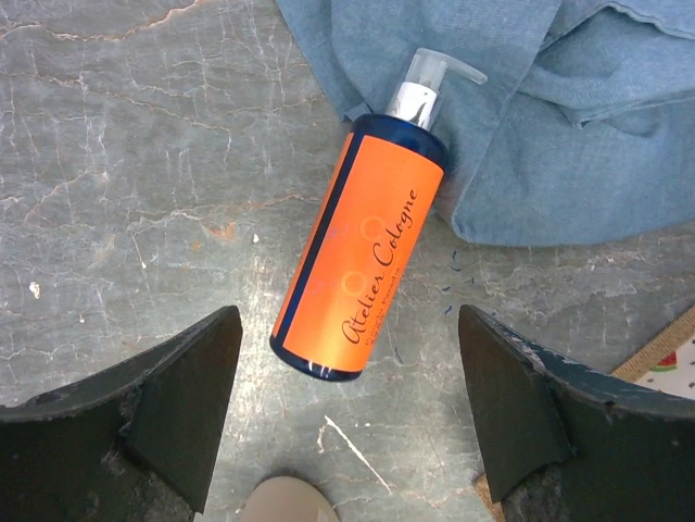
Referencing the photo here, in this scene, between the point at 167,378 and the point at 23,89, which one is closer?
the point at 167,378

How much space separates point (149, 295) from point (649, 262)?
1.043 ft

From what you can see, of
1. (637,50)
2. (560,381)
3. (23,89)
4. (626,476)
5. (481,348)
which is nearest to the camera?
(626,476)

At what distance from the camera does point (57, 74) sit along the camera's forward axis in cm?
25.6

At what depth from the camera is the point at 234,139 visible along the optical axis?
0.850ft

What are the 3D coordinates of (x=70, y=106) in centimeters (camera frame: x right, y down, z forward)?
(-17.4, -9.5, 25.7)

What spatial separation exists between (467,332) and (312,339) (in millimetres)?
98

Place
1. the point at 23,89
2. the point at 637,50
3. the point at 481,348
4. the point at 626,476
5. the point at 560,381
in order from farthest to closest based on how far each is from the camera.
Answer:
the point at 23,89
the point at 637,50
the point at 481,348
the point at 560,381
the point at 626,476

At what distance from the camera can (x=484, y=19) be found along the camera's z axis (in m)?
0.20

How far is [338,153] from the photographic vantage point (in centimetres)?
26.0

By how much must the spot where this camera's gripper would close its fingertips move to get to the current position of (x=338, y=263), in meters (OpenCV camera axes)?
(-0.006, -0.017, 0.061)

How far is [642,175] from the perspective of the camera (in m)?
0.23

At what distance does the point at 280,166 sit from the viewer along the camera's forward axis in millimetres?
261

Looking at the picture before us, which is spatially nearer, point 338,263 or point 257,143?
point 338,263

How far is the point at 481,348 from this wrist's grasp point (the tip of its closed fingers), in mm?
49

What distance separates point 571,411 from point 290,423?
9.04 inches

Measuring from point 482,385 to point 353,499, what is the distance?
0.20 metres

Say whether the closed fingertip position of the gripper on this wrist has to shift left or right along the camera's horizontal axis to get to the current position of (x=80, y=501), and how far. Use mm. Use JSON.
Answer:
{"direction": "left", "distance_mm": 40}

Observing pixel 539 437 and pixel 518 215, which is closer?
pixel 539 437

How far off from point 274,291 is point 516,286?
15.3cm

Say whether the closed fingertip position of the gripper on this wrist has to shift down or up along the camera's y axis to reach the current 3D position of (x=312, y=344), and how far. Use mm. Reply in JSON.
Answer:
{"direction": "down", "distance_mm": 23}

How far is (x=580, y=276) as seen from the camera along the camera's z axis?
0.876ft

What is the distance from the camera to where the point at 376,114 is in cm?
21.1

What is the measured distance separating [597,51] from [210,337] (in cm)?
21.4

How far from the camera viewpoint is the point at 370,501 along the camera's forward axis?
276 millimetres

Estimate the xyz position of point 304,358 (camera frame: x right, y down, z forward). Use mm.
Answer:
(-25, 49, 213)

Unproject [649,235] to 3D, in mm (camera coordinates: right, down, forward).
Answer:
(187, -16, 266)
